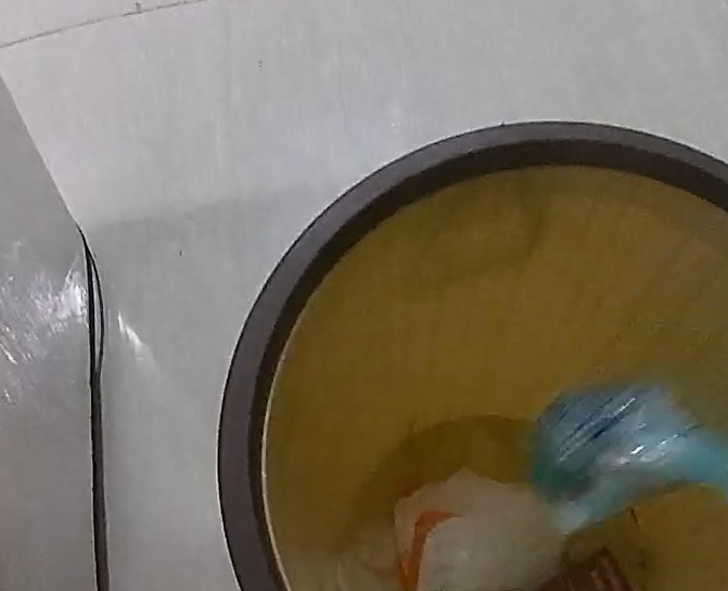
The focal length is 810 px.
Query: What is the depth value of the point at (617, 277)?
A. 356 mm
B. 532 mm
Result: A. 356 mm
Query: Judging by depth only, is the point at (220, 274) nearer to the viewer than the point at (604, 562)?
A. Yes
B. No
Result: B. No
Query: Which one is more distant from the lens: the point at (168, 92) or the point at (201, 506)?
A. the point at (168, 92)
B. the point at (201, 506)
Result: A. the point at (168, 92)
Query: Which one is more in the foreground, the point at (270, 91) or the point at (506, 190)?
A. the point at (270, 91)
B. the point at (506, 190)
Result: B. the point at (506, 190)
